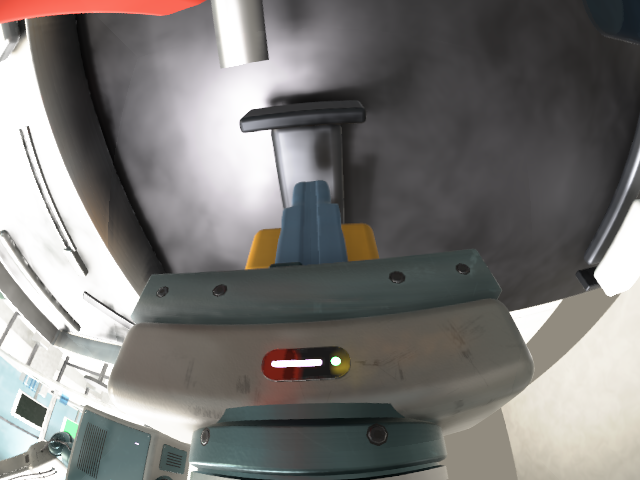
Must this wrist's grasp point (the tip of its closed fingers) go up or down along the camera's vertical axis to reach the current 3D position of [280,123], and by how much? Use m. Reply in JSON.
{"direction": "up", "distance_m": 0.040}

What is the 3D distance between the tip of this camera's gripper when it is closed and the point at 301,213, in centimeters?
3.9

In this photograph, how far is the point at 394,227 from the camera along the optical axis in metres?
0.255

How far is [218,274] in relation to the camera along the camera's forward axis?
0.079 m

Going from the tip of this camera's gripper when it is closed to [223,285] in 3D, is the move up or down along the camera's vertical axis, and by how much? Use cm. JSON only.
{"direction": "down", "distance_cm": 4.0}

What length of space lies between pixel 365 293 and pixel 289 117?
0.376 ft

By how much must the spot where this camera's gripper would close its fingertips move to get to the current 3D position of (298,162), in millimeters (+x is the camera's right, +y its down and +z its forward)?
(-10, -26, 17)

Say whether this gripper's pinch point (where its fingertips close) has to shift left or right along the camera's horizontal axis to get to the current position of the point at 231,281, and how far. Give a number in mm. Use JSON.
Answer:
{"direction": "left", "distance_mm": 21}

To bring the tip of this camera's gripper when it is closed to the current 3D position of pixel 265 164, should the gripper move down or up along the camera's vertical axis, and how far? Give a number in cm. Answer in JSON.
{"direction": "up", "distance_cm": 3.5}

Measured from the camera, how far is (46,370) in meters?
2.556

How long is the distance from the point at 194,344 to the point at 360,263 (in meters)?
0.051

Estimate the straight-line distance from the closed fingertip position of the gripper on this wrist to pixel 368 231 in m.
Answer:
0.046

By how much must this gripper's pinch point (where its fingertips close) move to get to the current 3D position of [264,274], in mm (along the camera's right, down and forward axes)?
(-12, 37, -84)

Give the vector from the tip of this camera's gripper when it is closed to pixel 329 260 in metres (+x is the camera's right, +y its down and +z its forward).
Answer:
(0.008, 0.034, -0.063)

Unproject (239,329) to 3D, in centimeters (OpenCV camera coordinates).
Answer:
(-2.0, 2.2, 6.2)

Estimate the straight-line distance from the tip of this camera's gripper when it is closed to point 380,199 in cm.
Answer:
9.5

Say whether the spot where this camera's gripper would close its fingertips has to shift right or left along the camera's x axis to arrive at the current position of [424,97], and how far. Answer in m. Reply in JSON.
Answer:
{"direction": "right", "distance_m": 0.085}

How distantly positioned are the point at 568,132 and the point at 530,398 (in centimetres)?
647.1

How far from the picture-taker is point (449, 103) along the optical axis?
177 millimetres

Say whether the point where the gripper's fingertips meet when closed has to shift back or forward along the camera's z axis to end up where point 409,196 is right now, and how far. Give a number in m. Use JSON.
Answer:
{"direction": "forward", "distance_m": 0.071}
